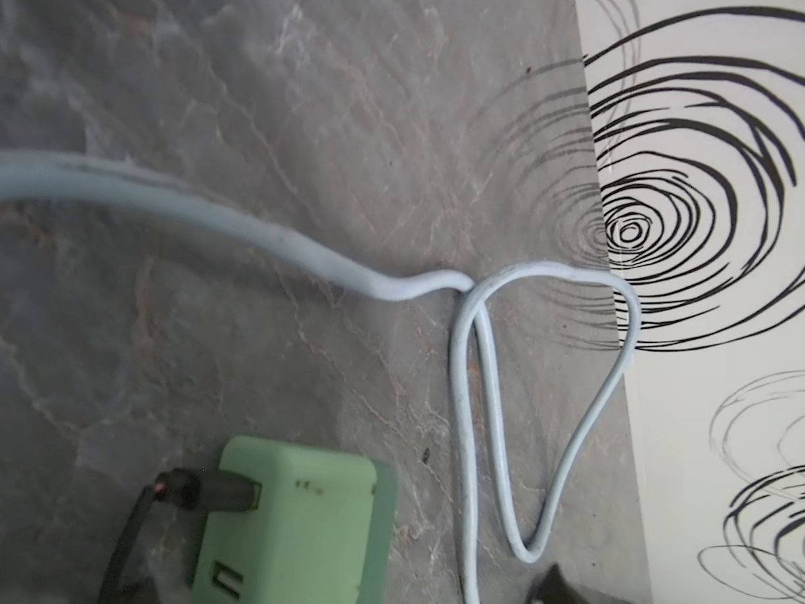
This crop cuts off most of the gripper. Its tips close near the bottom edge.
end effector line-up move for the green charger (inches; positive means right and down):
[-0.5, -0.1]
axial distance tip to the green charger (inches):
0.3
